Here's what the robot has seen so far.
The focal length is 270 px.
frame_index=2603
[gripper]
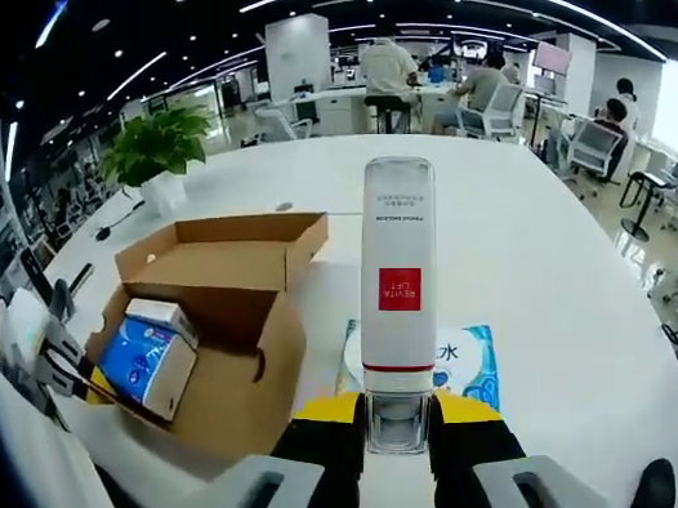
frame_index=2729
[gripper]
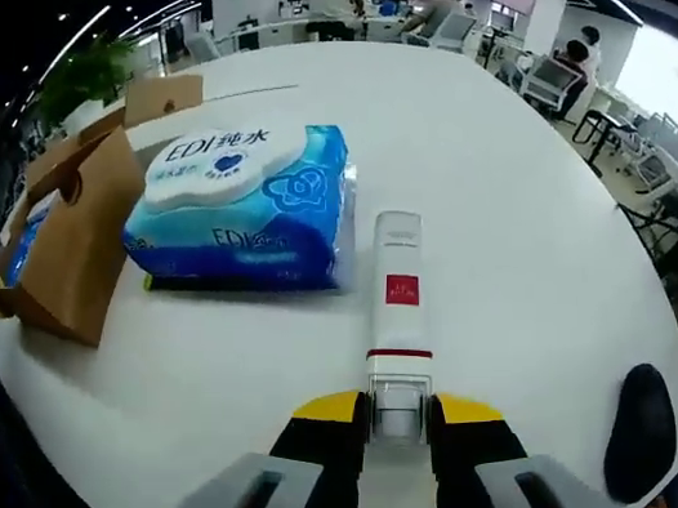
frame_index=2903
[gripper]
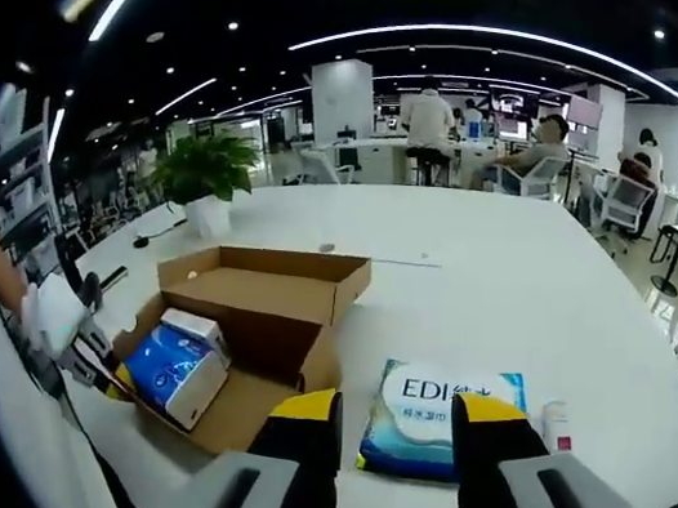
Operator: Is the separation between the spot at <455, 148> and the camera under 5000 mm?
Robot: yes
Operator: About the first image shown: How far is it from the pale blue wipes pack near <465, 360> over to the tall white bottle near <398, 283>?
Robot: The distance from the pale blue wipes pack near <465, 360> to the tall white bottle near <398, 283> is 142 mm.
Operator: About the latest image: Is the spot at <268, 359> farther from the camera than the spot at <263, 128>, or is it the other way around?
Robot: Ranking the spot at <268, 359> and the spot at <263, 128> by depth, the farther comes out as the spot at <263, 128>.
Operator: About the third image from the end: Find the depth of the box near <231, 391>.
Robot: The camera is separated from the box near <231, 391> by 260 mm.
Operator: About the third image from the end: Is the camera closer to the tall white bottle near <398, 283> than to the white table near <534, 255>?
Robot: yes
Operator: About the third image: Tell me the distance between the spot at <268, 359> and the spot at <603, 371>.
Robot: The 3D distance between the spot at <268, 359> and the spot at <603, 371> comes to 433 mm.
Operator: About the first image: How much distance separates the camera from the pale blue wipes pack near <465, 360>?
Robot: From the lens, the pale blue wipes pack near <465, 360> is about 185 mm away.
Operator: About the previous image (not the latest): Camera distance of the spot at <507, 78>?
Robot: The estimated depth of the spot at <507, 78> from the camera is 2105 mm.
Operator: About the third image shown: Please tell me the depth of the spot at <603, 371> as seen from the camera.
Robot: The distance between the lens and the spot at <603, 371> is 197 mm.
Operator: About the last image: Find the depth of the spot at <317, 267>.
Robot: The estimated depth of the spot at <317, 267> from the camera is 413 mm.
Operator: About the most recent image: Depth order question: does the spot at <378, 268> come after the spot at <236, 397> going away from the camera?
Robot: yes
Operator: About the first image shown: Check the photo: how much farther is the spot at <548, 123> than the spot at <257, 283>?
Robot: From the viewpoint, the spot at <548, 123> is farther than the spot at <257, 283> by approximately 2231 mm.
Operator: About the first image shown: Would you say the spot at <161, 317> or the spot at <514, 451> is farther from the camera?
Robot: Comparing the spot at <161, 317> with the spot at <514, 451>, the object at greater depth is the spot at <161, 317>.
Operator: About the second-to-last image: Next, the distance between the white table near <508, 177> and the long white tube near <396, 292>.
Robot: The straight-line distance between the white table near <508, 177> and the long white tube near <396, 292> is 203 mm.
